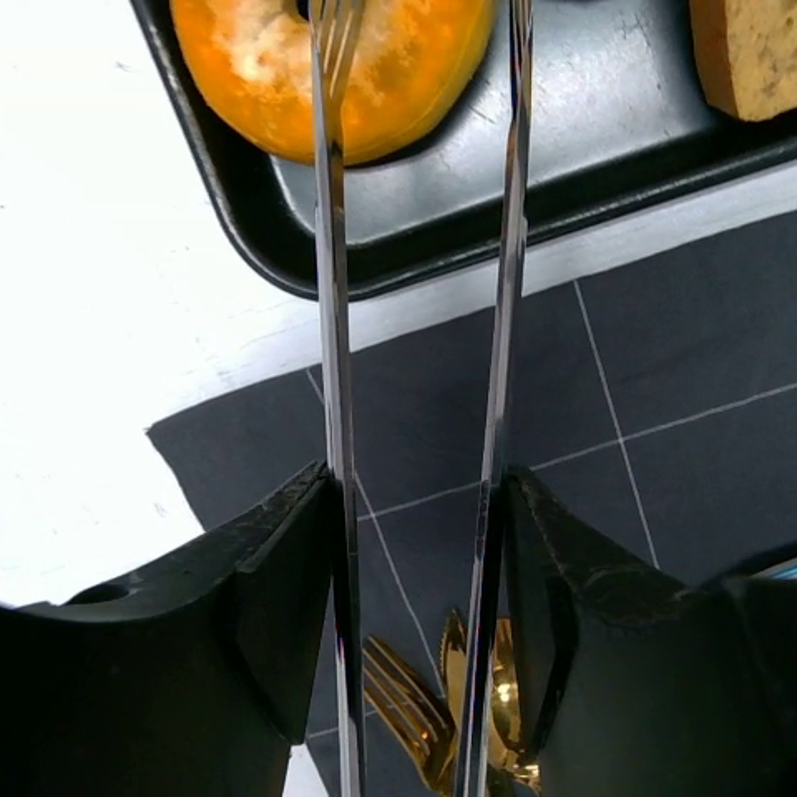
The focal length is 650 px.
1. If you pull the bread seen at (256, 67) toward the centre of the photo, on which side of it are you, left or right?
Right.
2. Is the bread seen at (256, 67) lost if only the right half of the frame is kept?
Yes.
